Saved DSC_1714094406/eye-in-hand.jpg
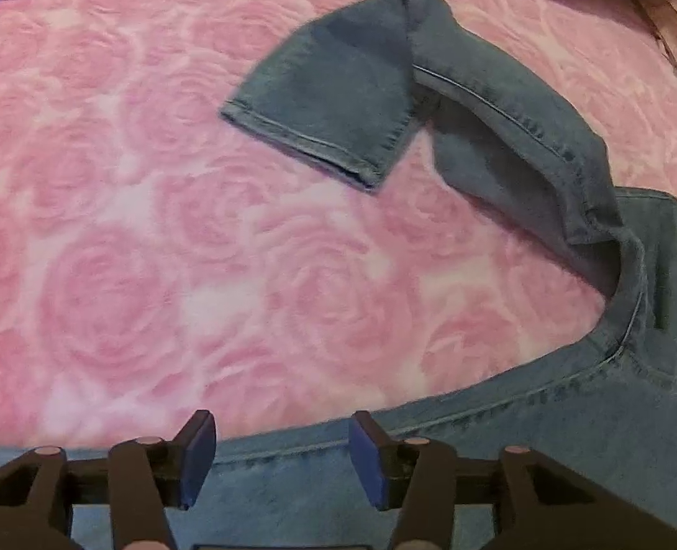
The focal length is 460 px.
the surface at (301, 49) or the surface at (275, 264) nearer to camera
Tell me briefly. That would be the surface at (275, 264).
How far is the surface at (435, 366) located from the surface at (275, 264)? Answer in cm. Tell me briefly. I get 14.1 cm.
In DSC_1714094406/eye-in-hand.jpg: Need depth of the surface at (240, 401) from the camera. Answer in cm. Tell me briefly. 30.6 cm from the camera.
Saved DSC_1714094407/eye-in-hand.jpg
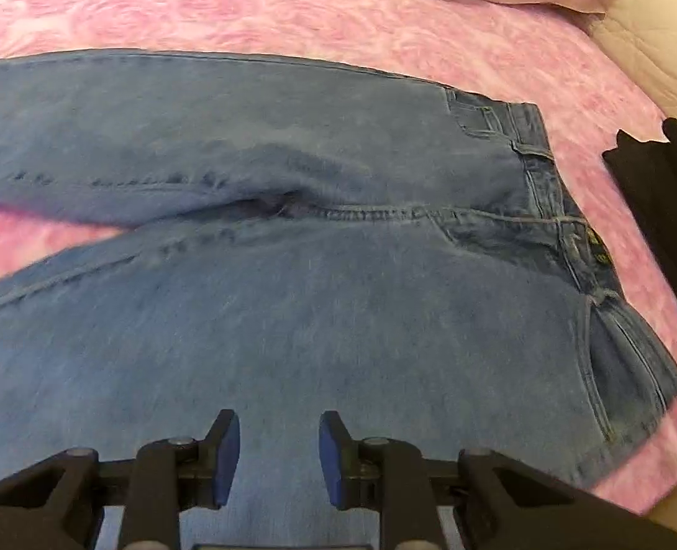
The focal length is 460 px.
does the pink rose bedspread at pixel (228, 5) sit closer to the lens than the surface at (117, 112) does No.
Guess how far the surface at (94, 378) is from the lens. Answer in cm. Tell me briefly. The depth is 22.0 cm.
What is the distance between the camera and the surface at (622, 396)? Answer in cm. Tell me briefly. It's roughly 30.2 cm from the lens.
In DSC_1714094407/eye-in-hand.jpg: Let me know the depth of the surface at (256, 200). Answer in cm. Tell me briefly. About 30.4 cm from the camera.
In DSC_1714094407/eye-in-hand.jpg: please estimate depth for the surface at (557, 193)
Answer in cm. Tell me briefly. Depth: 41.0 cm.
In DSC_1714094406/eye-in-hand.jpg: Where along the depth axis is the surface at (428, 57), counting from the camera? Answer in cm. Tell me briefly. It's about 36.6 cm away.
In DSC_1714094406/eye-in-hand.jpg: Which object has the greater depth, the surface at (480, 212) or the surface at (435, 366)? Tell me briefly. Probably the surface at (480, 212).
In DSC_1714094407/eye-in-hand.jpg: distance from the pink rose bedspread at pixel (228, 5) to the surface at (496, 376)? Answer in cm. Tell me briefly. approx 49.1 cm
